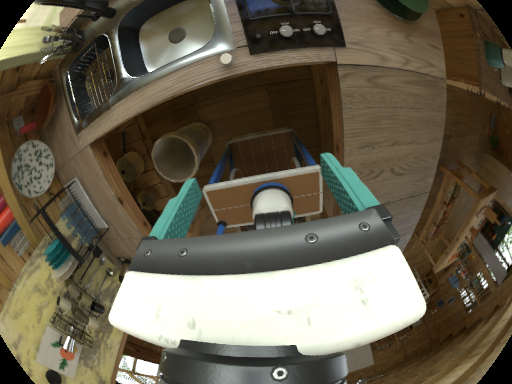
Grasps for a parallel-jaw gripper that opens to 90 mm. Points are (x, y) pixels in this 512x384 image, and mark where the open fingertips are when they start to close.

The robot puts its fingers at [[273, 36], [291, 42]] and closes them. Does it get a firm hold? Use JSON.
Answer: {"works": false, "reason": "slips"}

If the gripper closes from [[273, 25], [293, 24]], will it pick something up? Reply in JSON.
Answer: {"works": false, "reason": "slips"}

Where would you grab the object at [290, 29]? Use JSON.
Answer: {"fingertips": [[276, 29], [294, 36]]}

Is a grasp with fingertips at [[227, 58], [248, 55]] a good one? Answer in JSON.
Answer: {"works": false, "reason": "finger_hits_object"}

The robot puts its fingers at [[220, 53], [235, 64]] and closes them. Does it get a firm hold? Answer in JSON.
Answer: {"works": true}

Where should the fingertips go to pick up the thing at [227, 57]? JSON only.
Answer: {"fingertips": [[221, 65], [233, 53]]}

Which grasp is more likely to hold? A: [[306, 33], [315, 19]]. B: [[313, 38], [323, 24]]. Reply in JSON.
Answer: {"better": "B", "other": "slips"}

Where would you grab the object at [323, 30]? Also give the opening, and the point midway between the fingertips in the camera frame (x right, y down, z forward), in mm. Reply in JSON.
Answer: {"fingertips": [[310, 24], [324, 37]], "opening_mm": 56, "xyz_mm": [182, -472, 340]}

